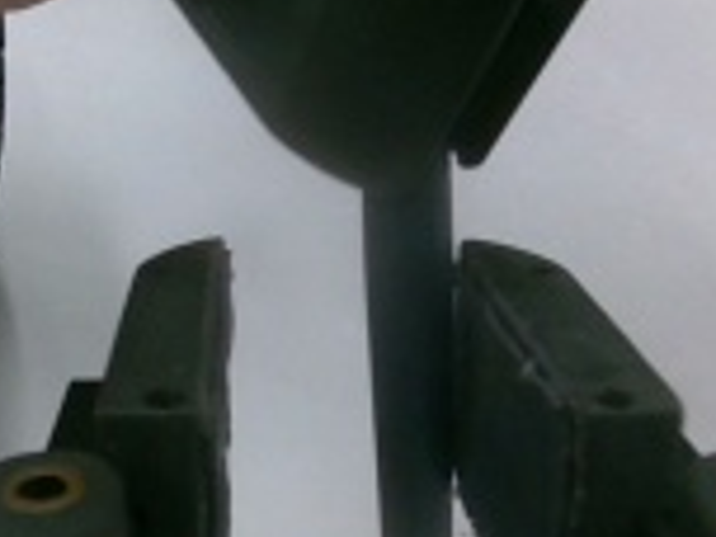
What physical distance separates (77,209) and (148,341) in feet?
0.877

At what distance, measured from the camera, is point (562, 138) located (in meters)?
0.340

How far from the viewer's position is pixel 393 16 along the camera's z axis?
7.6 centimetres

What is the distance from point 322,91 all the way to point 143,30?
369mm

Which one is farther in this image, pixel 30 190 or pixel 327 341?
pixel 30 190

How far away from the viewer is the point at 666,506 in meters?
0.075

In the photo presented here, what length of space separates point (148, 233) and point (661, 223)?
0.155 metres

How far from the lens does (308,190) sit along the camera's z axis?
0.332 m

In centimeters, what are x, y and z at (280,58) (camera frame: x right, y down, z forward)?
(-0.7, -1.7, 8.4)

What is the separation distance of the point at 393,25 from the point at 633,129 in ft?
0.914

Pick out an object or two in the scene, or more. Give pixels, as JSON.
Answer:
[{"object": "dark shaft", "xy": [412, 478]}]

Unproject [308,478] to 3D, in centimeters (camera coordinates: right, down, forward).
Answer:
(-1.2, 5.0, 24.6)

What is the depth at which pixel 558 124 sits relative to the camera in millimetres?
346

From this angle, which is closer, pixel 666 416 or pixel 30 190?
pixel 666 416

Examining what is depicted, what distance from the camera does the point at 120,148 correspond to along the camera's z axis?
36.3 centimetres

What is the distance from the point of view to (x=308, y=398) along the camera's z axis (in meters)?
0.265

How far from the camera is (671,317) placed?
0.275 metres
